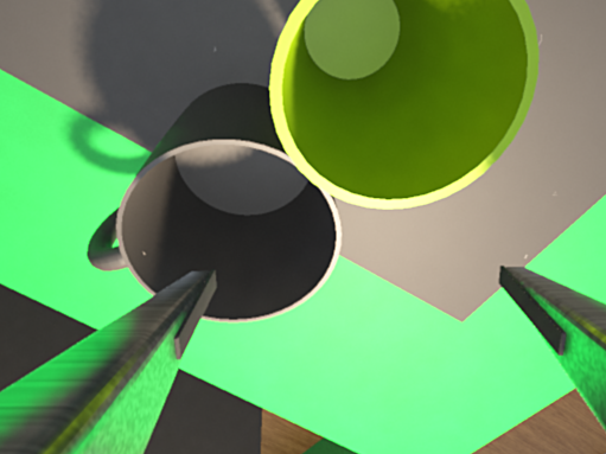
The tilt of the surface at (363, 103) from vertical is 6°.
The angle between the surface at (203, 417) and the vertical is 0°.
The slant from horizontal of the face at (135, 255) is 89°.
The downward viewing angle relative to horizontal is 56°.
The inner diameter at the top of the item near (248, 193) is 79 millimetres.
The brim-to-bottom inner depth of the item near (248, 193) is 78 millimetres.
